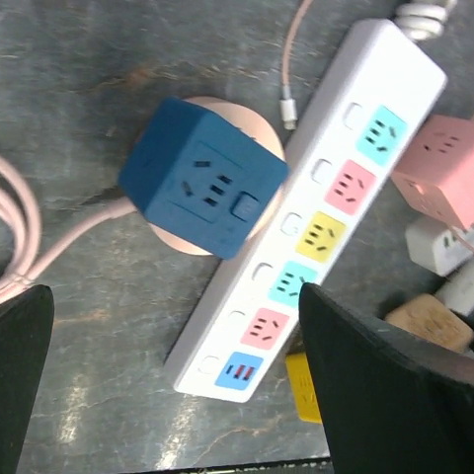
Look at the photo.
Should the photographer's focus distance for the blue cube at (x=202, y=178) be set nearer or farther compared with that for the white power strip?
nearer
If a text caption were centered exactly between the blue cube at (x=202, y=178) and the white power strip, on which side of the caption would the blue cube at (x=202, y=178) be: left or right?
left
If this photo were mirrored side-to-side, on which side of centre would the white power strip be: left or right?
left
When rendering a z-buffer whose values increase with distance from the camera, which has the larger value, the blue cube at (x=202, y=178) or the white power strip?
the white power strip
